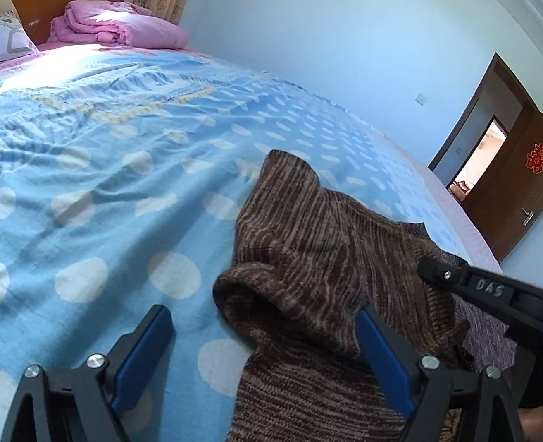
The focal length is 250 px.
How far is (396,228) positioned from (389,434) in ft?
0.69

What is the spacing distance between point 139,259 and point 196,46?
244.7 cm

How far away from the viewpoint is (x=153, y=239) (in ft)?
0.43

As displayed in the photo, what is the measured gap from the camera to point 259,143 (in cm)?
31.5

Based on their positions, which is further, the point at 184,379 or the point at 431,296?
the point at 431,296

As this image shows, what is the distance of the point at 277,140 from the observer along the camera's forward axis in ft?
1.17

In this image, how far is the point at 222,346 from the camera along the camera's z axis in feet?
0.35

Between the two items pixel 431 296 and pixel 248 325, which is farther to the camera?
pixel 431 296

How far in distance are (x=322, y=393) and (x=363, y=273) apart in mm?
96

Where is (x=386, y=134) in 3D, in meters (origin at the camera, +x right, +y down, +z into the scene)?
(1.037, -0.791, 2.022)

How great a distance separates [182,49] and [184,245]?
4.373ft

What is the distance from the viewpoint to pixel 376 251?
0.20m

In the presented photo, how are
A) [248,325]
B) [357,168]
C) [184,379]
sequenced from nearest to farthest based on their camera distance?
1. [184,379]
2. [248,325]
3. [357,168]

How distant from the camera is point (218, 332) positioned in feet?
0.36

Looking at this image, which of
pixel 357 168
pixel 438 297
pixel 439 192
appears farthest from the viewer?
pixel 439 192

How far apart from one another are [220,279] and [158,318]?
1.50 inches

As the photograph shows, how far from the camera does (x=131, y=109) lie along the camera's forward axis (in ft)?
0.79

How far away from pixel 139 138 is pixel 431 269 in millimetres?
284

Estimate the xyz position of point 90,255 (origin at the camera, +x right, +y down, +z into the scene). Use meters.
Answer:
(-0.091, 0.016, 0.103)

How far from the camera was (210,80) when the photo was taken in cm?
47.4

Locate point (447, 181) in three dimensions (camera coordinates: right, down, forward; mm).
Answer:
(2986, -727, 3492)

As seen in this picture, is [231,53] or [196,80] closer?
[196,80]

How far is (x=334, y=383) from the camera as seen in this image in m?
0.10
